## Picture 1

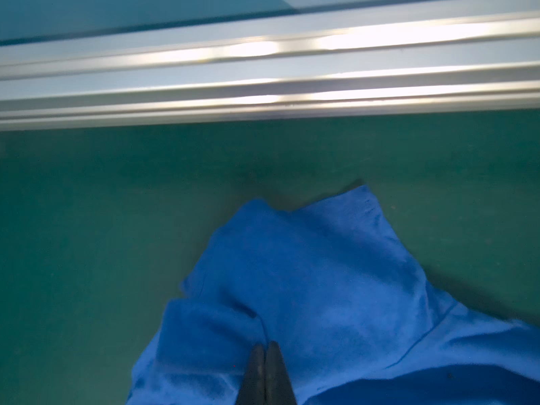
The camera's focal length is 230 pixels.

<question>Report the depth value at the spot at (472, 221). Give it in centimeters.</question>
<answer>16.9 centimetres</answer>
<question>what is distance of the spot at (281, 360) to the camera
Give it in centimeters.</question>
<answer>7.8 centimetres</answer>
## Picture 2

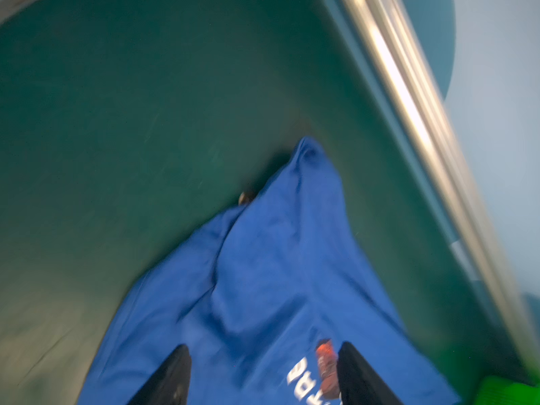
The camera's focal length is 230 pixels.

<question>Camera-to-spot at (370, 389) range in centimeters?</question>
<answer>6.7 centimetres</answer>
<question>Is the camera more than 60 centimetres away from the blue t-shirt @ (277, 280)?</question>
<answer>nope</answer>
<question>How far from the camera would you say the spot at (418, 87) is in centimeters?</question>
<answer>27.2 centimetres</answer>
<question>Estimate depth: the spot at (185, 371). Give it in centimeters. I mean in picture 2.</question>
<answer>8.2 centimetres</answer>
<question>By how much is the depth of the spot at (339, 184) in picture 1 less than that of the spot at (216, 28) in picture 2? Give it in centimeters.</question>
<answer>6.2 centimetres</answer>
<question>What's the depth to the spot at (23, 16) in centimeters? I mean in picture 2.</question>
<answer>17.8 centimetres</answer>
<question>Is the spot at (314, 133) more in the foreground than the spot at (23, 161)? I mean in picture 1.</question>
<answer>yep</answer>
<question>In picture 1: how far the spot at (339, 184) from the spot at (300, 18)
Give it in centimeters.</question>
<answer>10.7 centimetres</answer>
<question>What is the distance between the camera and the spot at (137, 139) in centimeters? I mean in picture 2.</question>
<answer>21.5 centimetres</answer>
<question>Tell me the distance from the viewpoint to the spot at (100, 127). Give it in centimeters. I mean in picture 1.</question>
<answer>21.8 centimetres</answer>
